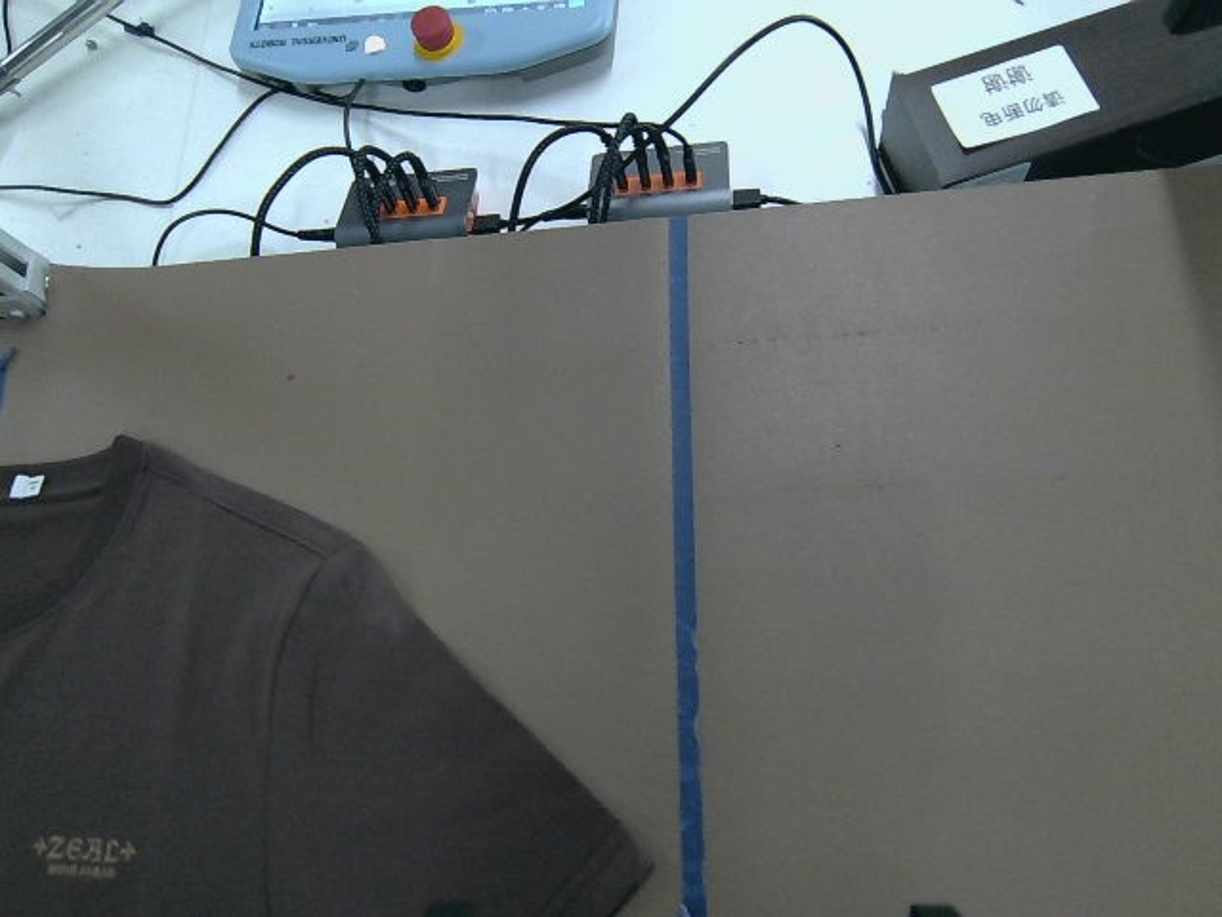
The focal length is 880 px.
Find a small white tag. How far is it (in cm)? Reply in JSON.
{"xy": [1028, 94], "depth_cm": 49.1}
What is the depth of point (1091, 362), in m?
0.40
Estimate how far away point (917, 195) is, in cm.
44.7
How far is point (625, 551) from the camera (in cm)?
41.3
